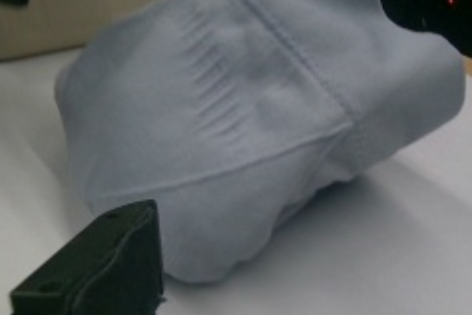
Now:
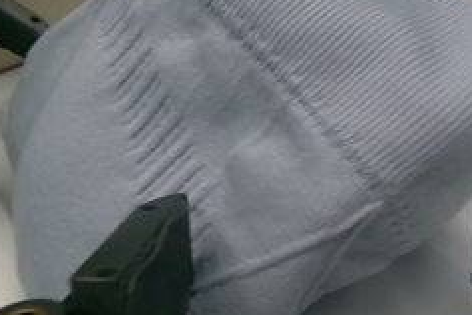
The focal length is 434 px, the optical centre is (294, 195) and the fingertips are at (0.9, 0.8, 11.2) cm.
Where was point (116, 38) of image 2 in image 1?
[187, 24]
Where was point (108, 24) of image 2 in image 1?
[178, 16]
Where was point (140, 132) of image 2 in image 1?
[201, 80]
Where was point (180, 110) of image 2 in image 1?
[229, 69]
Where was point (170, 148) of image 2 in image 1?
[220, 91]
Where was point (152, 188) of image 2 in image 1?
[208, 114]
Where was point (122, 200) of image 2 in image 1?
[187, 119]
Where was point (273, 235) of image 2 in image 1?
[289, 136]
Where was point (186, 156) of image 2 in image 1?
[230, 97]
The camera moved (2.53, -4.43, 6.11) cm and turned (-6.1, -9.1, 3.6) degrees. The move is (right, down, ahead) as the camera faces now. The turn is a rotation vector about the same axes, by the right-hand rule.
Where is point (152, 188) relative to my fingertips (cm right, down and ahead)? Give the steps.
In image 1: (208, 114)
Lens distortion: small
Without the rotation = (208, 114) rotated by (6.1, 9.1, -3.6) degrees = (270, 71)
Disparity in x = 270 − 152 = 118 px
Pixels from centre = 270 − 294 = -24 px
Depth = (focal length × move right − pixels from centre × move ahead) / disparity = (434 × 2.53 − (-24) × 6.11) / 118 = (1098.02 − (-146.64)) / 118 = 1244.66 / 118 = 10.5 cm
Right of the camera = (x − centre x) × depth / focal length = (152 − 294) × 10.5 / 434 = -3.4 cm
Down from the camera = (y − centre y) × depth / focal length = (188 − 195) × 10.5 / 434 = -0.2 cm
Offset = (right, down, depth) − fingertips = (-3.4, -0.2, 10.5) − (0.9, 0.8, 11.2) = (-4.3, -1.0, -0.7) cm
Between the fingers? maybe
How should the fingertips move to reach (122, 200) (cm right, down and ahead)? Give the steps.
In image 1: (187, 119)
Lens distortion: small
Without the rotation = (187, 119) rotated by (6.1, 9.1, -3.6) degrees = (250, 78)
Disparity in x = 250 − 122 = 128 px
Pixels from centre = 250 − 294 = -44 px
Depth = (focal length × move right − pixels from centre × move ahead) / disparity = (434 × 2.53 − (-44) × 6.11) / 128 = (1098.02 − (-268.84)) / 128 = 1366.86 / 128 = 10.7 cm
Right of the camera = (x − centre x) × depth / focal length = (122 − 294) × 10.7 / 434 = -4.2 cm
Down from the camera = (y − centre y) × depth / focal length = (200 − 195) × 10.7 / 434 = 0.1 cm
Offset = (right, down, depth) − fingertips = (-4.2, 0.1, 10.7) − (0.9, 0.8, 11.2) = (-5.1, -0.7, -0.5) cm
Between the fingers? no
